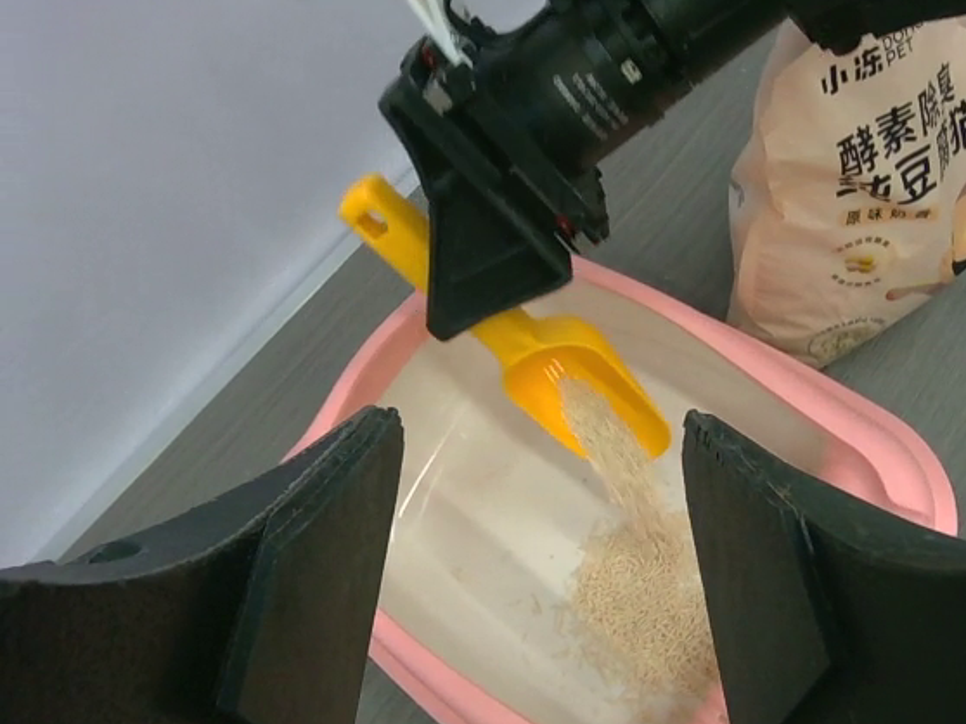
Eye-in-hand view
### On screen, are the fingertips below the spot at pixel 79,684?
No.

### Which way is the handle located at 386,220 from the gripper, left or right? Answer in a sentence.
The handle located at 386,220 lies to the gripper's left.

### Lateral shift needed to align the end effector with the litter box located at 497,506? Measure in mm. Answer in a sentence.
Relative to the jaws, the side-to-side position of the litter box located at 497,506 is 38 millimeters to the left.

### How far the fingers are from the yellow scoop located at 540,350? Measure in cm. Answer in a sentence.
The gap between the jaw tips and the yellow scoop located at 540,350 is about 18.9 centimeters.

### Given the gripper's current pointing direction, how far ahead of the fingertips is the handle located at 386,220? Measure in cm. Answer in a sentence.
Looking down the gripper's axis, the fingertips are behind the handle located at 386,220 by 15.0 centimeters.

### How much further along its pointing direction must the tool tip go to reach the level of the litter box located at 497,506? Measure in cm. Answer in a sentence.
Only counting the approach direction, the litter box located at 497,506 is forward of the fingertip plane by 14.7 centimeters.

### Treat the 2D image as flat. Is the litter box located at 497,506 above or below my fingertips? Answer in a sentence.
The litter box located at 497,506 appears below the fingertips in the 2D image.

